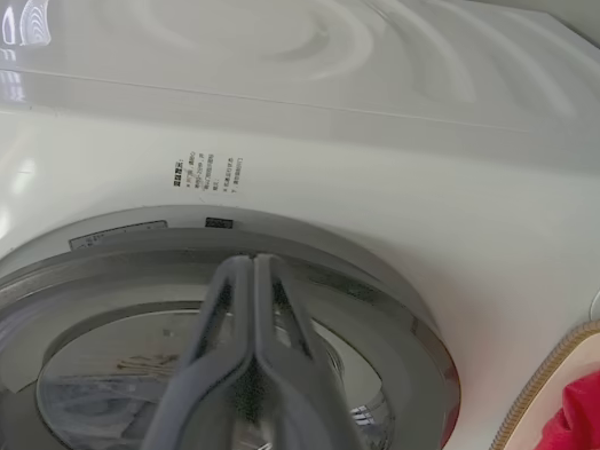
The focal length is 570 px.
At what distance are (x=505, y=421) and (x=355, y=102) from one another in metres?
0.388

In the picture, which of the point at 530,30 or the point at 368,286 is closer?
the point at 368,286

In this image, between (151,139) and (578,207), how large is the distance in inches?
13.22

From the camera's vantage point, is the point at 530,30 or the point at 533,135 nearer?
the point at 533,135

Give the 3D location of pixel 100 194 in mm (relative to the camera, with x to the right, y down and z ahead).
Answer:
(-153, -24, 412)

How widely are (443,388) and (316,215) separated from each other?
0.650 feet

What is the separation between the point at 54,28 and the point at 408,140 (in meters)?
0.330

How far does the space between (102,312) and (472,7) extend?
69.7cm

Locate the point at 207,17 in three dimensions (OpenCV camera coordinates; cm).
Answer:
(-10.0, -22.2, 59.2)

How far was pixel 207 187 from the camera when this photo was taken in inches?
16.44

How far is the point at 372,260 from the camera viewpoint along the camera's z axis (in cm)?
45.4

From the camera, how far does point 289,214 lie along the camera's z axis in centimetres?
43.8

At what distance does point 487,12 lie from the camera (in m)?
0.839

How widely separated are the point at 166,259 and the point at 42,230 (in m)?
0.113

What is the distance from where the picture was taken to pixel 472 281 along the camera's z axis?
499mm

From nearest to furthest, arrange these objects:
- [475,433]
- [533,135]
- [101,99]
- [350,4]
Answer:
[101,99], [533,135], [475,433], [350,4]

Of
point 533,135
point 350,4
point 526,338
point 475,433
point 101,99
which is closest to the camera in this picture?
point 101,99

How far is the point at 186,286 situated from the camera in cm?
42.5

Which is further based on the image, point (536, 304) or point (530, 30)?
point (530, 30)

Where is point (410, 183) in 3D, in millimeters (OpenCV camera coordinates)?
(81, -31, 435)

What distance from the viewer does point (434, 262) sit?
1.588ft

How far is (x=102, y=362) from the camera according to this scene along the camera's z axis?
0.516 metres

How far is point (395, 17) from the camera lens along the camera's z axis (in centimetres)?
73.5
